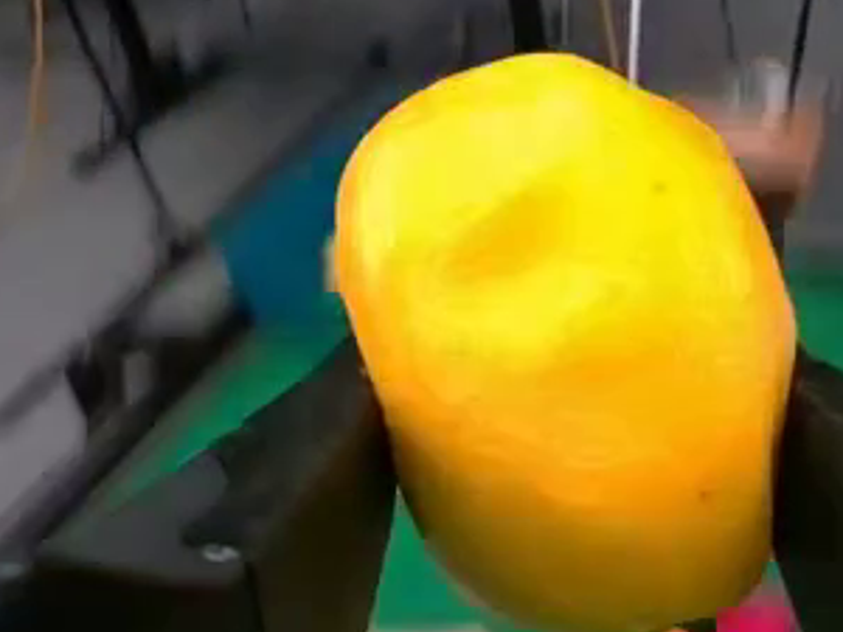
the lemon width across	1.6 in
